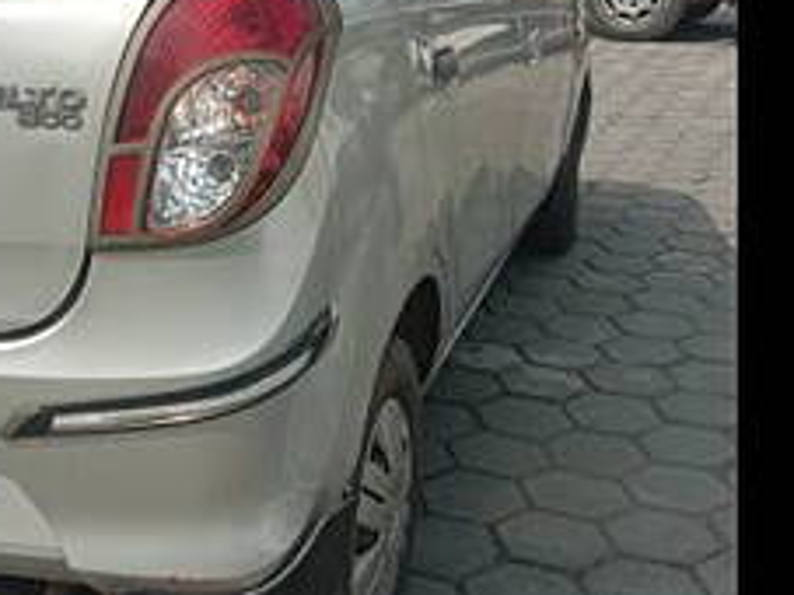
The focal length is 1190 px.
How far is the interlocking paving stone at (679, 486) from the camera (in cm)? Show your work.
Opposite edges: (625, 482), (733, 495)
Actual size ≈ 24.0 cm
Size in the image = √((733 - 625)² + (495 - 482)²) = 109 px
Distance from the camera = focal length × actual size / size in the image = 1190 × 24.0 / 109 = 262.0 cm
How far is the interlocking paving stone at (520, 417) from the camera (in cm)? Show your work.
Opposite edges: (478, 417), (564, 417)
Actual size ≈ 21.2 cm
Size in the image = 564 - 478 = 86 px
Distance from the camera = focal length × actual size / size in the image = 1190 × 21.2 / 86 = 293.3 cm
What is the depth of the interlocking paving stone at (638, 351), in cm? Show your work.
Opposite edges: (594, 352), (681, 353)
Actual size ≈ 24.7 cm
Size in the image = √((681 - 594)² + (353 - 352)²) = 87 px
Distance from the camera = focal length × actual size / size in the image = 1190 × 24.7 / 87 = 337.9 cm
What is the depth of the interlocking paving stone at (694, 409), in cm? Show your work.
Opposite edges: (653, 408), (737, 412)
Actual size ≈ 21.4 cm
Size in the image = √((737 - 653)² + (412 - 408)²) = 84 px
Distance from the camera = focal length × actual size / size in the image = 1190 × 21.4 / 84 = 303.2 cm
